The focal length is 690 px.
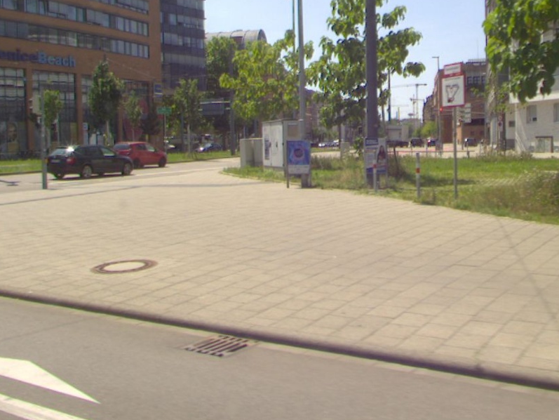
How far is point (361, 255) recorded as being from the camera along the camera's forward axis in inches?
337

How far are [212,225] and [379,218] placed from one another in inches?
110

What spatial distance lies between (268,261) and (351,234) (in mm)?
2131

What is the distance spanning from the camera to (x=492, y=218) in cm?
1117

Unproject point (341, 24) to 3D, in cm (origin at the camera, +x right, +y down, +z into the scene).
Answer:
(193, -544, 2062)

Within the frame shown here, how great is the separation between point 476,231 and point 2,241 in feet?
23.7

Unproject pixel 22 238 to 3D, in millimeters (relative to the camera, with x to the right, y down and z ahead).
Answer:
(-4019, 408, 11281)

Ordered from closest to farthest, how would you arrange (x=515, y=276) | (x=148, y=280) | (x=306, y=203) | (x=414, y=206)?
(x=515, y=276)
(x=148, y=280)
(x=414, y=206)
(x=306, y=203)

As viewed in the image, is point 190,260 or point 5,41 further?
point 5,41

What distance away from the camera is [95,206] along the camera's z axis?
51.6 ft

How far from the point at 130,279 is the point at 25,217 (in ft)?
23.4

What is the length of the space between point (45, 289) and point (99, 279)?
0.59 meters

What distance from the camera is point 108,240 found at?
1063 cm

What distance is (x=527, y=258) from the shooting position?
311 inches

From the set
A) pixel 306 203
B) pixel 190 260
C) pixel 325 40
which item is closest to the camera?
pixel 190 260

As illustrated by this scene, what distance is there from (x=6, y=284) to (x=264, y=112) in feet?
70.5

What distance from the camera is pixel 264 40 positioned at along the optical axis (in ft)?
101

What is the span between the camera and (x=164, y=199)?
16924mm

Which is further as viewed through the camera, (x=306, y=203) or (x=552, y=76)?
(x=306, y=203)

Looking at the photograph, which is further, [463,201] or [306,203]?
[306,203]

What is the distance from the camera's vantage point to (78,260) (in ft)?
30.2

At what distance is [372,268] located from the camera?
7707mm

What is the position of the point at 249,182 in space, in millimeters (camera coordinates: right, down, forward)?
(-902, -820, 21529)
